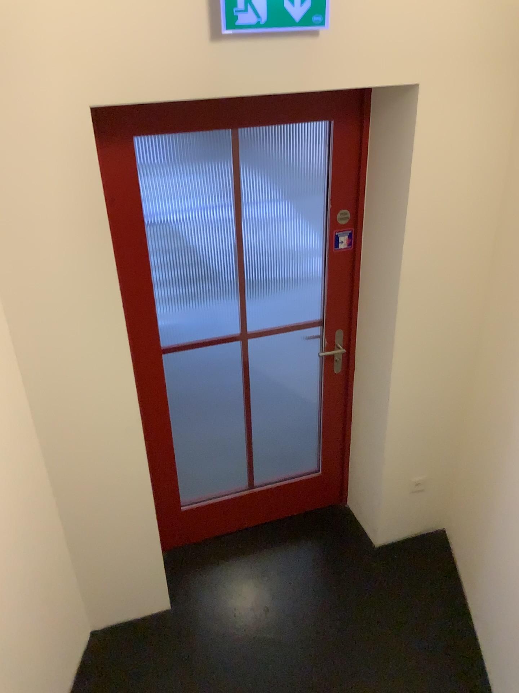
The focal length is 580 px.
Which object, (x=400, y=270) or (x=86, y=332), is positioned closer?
(x=86, y=332)

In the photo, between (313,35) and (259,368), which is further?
(259,368)

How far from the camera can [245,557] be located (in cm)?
284

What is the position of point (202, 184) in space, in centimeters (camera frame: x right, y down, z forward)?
(-36, -101, 378)

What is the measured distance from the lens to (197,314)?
14.3 ft

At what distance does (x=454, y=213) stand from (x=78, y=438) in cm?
158

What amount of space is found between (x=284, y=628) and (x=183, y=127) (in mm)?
2066

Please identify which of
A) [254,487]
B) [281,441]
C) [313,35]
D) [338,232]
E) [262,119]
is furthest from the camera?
[281,441]

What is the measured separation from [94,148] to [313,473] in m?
2.07

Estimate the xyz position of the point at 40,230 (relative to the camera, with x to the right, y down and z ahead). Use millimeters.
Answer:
(-639, -319, 1697)

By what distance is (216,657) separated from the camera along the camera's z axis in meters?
2.38

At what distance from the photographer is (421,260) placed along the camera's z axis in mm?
2182

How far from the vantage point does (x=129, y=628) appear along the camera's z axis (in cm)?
253

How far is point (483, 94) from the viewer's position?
1944mm

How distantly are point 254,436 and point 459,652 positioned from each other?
1.69 meters

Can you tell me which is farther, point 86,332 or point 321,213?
point 321,213

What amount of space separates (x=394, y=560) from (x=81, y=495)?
155 centimetres

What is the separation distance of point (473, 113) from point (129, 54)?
3.77ft

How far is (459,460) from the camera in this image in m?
2.63

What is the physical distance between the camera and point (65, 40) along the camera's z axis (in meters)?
1.50

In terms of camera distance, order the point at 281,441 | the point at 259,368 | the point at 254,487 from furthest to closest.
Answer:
the point at 259,368, the point at 281,441, the point at 254,487

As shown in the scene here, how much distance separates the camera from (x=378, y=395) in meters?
2.49

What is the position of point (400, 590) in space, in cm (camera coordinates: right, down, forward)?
(65, 115, 265)
